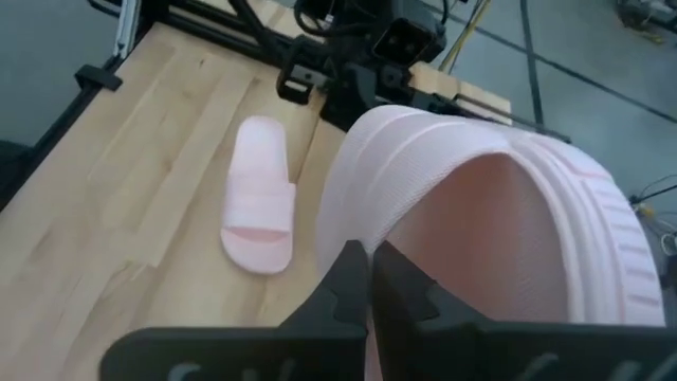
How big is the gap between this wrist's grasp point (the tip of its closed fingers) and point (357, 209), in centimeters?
1.9

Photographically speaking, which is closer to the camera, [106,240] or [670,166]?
[106,240]

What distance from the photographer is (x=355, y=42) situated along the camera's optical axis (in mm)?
328

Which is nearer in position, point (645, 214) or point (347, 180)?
point (347, 180)

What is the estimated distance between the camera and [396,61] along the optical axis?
31.6cm

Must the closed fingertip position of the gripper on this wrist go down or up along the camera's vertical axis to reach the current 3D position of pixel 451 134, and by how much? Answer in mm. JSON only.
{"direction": "up", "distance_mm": 38}

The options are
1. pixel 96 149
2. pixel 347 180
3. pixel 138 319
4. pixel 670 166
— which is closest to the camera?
pixel 347 180

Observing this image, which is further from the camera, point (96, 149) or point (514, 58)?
point (514, 58)

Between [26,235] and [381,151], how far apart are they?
498mm

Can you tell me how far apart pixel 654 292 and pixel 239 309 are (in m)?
0.433

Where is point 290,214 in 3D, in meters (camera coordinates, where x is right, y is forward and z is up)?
(-0.065, 0.481, -0.030)

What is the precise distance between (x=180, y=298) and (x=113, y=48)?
0.449 metres

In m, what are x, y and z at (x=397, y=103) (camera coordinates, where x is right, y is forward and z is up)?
(0.059, 0.331, 0.087)

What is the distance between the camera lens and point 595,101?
8.264 ft

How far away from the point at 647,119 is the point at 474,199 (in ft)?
11.288

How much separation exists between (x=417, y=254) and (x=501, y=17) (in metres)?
3.224

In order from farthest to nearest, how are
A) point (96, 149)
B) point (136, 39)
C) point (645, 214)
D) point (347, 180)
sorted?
point (645, 214) → point (136, 39) → point (96, 149) → point (347, 180)

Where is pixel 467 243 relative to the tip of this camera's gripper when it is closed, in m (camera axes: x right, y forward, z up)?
(0.042, 0.029, -0.002)

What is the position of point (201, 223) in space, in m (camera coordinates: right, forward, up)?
(-0.193, 0.489, -0.044)

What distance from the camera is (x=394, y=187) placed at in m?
0.107

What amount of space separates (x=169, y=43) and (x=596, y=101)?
2966 mm

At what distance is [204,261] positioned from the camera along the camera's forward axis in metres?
0.466

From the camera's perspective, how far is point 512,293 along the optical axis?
0.393 feet

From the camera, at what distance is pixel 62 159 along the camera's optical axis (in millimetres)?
474

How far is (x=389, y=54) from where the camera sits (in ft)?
1.014

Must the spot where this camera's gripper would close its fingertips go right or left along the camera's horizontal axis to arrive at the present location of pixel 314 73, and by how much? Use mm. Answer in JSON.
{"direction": "left", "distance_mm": 28}

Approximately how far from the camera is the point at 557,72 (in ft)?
8.398
